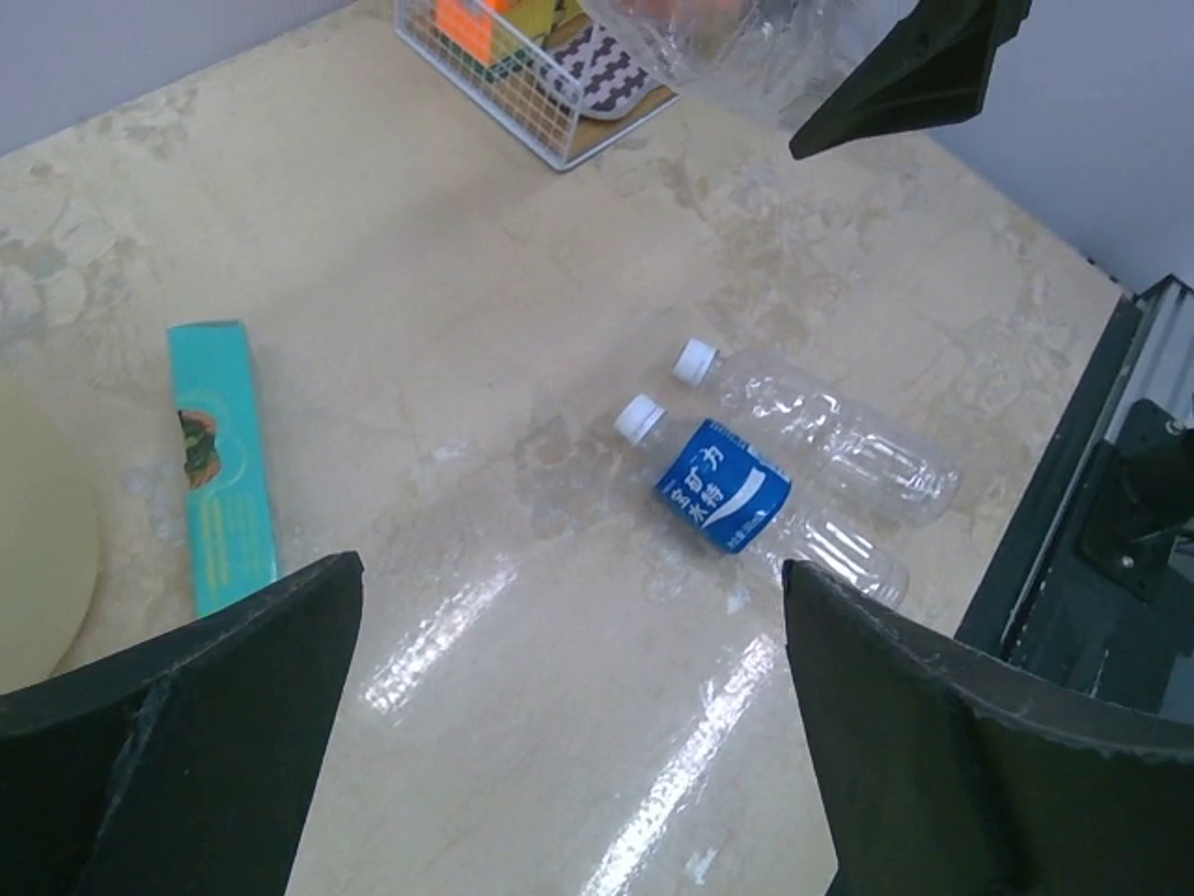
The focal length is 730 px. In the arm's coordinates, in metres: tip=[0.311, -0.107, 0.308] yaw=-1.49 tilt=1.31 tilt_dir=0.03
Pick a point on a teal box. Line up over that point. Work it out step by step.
Teal box: at (230, 523)
Spot straight below the gripper: (474, 731)
Error right in the image ≈ -0.136 m
Error up in the image ≈ 0.092 m
Image right, in the arm's axes = (cos(yaw), sin(yaw)) = (cos(-1.49), sin(-1.49)) = (0.081, -0.997)
Image up, in the arm's axes = (-sin(yaw), cos(yaw)) = (0.997, 0.081)
Move = error right × image right + error up × image up = -0.136 × (0.081, -0.997) + 0.092 × (0.997, 0.081) = (0.081, 0.143) m
Target = tip + move = (0.311, -0.107) + (0.081, 0.143) = (0.392, 0.036) m
Length of the move = √(0.081² + 0.143²) = 0.164 m
Lined up before the move (within 0.02 m)? 0.164 ≥ 0.02, so no
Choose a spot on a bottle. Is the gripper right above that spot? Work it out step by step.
Bottle: at (885, 467)
Spot straight below the gripper: (474, 731)
Error right in the image ≈ 0.282 m
Error up in the image ≈ 0.187 m
Image right, in the arm's axes = (cos(yaw), sin(yaw)) = (cos(-1.49), sin(-1.49)) = (0.081, -0.997)
Image up, in the arm's axes = (-sin(yaw), cos(yaw)) = (0.997, 0.081)
Move = error right × image right + error up × image up = 0.282 × (0.081, -0.997) + 0.187 × (0.997, 0.081) = (0.209, -0.266) m
Target = tip + move = (0.311, -0.107) + (0.209, -0.266) = (0.520, -0.373) m
Length of the move = √(0.209² + (-0.266)²) = 0.338 m
Lined up (within 0.02 m)? 0.338 ≥ 0.02, so no
